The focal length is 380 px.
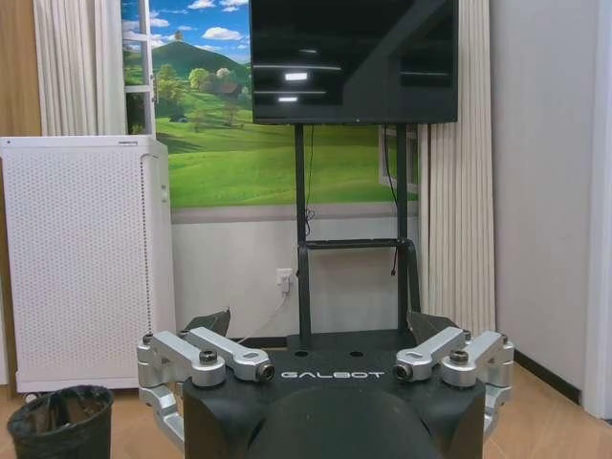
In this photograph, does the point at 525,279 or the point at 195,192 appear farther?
the point at 195,192

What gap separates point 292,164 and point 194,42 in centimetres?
80.2

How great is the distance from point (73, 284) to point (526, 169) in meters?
1.992

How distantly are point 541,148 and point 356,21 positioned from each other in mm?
988

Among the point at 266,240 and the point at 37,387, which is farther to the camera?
the point at 266,240

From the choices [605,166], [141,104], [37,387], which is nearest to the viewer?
[605,166]

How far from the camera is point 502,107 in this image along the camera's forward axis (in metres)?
1.805

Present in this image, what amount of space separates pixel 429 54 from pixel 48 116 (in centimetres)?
181.9

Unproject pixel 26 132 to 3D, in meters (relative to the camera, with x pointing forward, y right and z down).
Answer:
(1.652, -1.223, -0.451)

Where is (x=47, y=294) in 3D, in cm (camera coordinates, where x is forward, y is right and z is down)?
(147.5, -100.7, 24.0)

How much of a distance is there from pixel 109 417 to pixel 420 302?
149.3 cm

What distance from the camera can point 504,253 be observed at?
6.148 ft

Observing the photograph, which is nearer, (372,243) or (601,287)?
(601,287)

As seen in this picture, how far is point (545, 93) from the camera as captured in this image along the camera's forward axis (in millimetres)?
1530

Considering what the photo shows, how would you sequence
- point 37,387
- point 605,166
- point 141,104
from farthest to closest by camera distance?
1. point 141,104
2. point 37,387
3. point 605,166

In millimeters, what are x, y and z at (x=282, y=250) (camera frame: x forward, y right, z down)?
(2031, -100, 89)

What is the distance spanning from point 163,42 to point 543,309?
222.4 cm

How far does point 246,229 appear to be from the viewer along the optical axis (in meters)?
2.014

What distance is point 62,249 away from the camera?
1.462 metres

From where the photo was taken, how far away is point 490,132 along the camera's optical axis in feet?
6.097

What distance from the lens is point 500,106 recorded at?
1820 millimetres

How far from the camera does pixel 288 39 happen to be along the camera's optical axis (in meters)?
1.680

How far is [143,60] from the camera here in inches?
75.32
